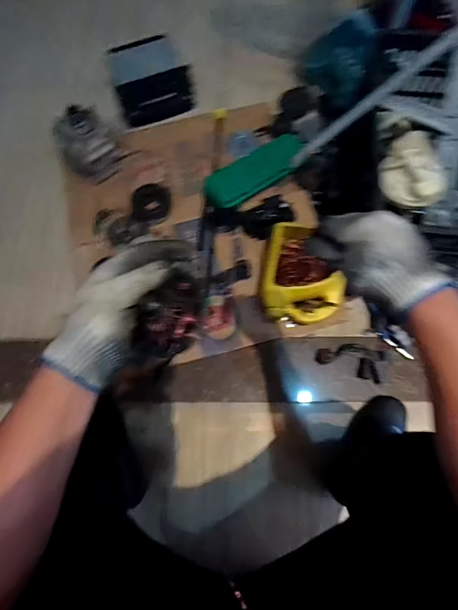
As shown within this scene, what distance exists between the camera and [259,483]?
0.762 m

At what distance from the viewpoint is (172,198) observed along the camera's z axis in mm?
993

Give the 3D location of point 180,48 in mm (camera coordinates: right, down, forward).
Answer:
(-154, -821, 1159)

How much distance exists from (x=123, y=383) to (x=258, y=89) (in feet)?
3.044

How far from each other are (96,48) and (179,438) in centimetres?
131.9

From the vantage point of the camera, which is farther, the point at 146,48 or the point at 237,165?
the point at 146,48

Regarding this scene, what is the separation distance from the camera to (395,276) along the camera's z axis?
0.331 metres

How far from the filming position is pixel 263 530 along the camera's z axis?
28.57 inches

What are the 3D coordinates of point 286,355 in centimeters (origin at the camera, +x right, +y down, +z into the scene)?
(13.3, 11.8, 84.6)

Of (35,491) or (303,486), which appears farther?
(303,486)

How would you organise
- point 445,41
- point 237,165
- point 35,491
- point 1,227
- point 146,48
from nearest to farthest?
point 35,491, point 445,41, point 237,165, point 1,227, point 146,48

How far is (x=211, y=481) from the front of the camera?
2.519 ft

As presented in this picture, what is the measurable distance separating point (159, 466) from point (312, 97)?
1.091m

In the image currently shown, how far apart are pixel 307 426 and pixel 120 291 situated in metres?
0.646

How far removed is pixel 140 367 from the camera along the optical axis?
84.8 cm

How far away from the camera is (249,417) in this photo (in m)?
0.807

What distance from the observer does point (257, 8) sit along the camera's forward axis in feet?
4.070

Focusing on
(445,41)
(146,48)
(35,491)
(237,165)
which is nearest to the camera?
(35,491)

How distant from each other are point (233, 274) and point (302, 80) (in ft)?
2.133

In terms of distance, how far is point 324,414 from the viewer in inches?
32.74

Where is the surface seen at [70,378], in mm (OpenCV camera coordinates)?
(-135, 63, 310)

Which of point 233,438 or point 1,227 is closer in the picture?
point 233,438

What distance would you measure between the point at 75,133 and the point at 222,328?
0.628m
